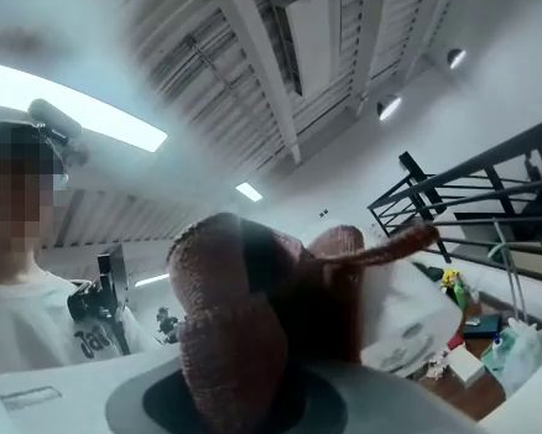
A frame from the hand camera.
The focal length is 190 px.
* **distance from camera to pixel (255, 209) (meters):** 4.8
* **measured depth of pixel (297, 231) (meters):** 4.6
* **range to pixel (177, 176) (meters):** 2.6
